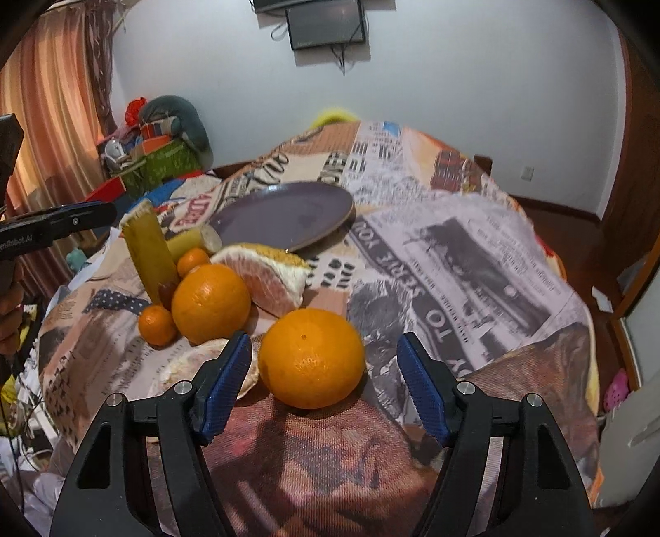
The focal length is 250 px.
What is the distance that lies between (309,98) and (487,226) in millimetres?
1349

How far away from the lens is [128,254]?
1.004 ft

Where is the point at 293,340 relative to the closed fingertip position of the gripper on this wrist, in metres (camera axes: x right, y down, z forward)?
(-0.017, -0.001, 0.005)

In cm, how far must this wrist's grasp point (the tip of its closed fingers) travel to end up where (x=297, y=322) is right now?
2.3

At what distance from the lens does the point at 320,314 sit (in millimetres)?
148

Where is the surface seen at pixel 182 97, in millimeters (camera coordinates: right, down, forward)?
(-956, -1207, 1234)

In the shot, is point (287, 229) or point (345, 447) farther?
point (287, 229)

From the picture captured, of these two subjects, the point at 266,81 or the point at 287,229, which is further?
the point at 266,81

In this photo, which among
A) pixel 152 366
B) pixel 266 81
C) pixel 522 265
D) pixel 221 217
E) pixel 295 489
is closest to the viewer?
pixel 295 489

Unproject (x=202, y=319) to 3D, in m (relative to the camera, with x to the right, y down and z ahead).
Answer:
(-0.084, 0.032, 0.163)

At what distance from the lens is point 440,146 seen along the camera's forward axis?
517mm

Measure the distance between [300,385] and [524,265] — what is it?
0.873 ft

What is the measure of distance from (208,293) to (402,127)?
64.3cm

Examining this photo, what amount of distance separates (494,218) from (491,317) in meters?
0.169

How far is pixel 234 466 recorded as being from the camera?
4.23 inches

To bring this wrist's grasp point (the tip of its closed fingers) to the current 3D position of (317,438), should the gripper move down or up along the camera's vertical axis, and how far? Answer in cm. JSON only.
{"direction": "down", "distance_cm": 5.6}

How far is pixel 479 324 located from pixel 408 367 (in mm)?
131

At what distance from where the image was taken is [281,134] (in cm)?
138.2

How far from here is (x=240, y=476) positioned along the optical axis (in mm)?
102

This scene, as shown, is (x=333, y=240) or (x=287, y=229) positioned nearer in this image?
(x=333, y=240)

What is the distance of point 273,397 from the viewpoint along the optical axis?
146 millimetres

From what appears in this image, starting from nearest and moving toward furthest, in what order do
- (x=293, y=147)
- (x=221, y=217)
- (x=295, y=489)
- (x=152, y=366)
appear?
(x=295, y=489) < (x=152, y=366) < (x=221, y=217) < (x=293, y=147)

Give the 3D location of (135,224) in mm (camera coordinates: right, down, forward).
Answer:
(-154, -41, 167)

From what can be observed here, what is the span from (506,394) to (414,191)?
0.310 m

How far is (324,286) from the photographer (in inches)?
8.57

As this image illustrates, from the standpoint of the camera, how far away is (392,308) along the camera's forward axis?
190mm

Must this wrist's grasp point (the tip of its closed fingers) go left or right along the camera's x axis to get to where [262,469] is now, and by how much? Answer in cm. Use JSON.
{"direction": "left", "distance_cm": 3.4}
